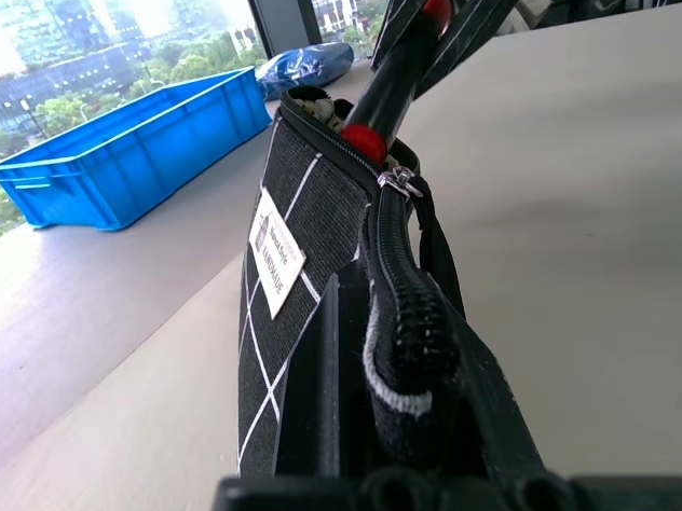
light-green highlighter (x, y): No light-green highlighter in view
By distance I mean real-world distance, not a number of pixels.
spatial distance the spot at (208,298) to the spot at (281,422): 20 cm
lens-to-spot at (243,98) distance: 56 cm
